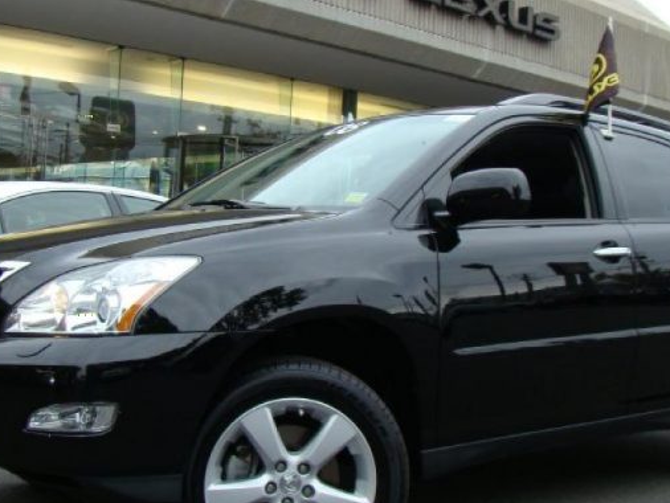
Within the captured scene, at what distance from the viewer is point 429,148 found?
3.63m

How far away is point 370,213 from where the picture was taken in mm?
3319

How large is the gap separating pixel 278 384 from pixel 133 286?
54cm

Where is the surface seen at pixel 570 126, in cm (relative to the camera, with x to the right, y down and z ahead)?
(107, -57, 418)

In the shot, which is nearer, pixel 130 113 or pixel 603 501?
pixel 603 501

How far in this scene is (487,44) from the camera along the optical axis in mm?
16523

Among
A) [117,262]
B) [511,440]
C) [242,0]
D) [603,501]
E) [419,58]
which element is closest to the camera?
[117,262]

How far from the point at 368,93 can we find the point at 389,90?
0.45m

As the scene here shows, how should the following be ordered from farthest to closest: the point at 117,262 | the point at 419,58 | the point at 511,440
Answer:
the point at 419,58
the point at 511,440
the point at 117,262

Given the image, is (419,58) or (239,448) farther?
(419,58)

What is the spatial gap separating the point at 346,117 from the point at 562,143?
1384cm

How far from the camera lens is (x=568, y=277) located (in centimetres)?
374

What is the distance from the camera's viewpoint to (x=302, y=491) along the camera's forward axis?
293cm

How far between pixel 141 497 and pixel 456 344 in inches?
48.9

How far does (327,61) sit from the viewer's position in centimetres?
1568

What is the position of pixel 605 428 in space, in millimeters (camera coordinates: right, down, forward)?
(1155, 753, 3925)

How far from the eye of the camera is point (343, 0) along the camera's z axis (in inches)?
560

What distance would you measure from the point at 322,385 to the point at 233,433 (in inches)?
12.7

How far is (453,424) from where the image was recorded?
3355 mm

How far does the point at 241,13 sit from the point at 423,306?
10737 mm

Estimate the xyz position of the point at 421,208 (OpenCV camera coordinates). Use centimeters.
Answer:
(32, -16, 342)

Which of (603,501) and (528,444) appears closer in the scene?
(528,444)

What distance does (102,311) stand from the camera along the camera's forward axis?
2759 mm
